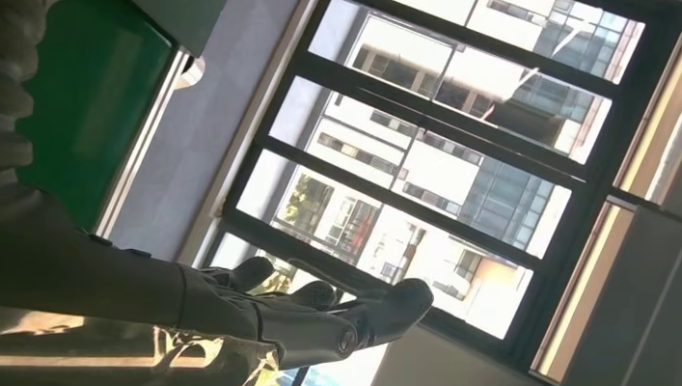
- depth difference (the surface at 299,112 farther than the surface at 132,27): 204cm
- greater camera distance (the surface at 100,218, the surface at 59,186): the surface at 100,218
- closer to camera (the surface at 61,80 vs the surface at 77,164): the surface at 61,80
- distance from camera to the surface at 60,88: 57cm
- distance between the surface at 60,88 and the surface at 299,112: 215cm
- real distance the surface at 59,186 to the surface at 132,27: 28cm
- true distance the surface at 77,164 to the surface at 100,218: 14cm
